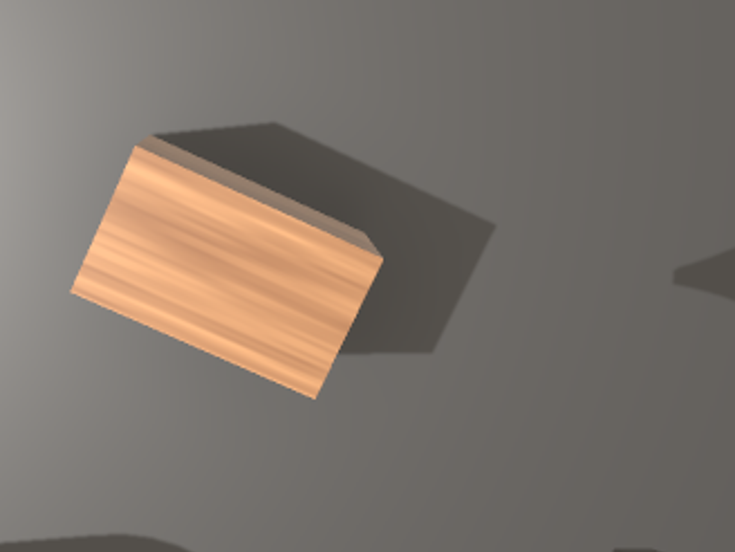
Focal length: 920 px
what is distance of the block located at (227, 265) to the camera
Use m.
0.246 metres
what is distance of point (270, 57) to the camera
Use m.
0.273 metres
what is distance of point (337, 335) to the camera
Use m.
0.254 metres
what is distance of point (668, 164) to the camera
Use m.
0.297 metres
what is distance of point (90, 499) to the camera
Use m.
0.297 metres
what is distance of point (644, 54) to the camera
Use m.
0.288 metres
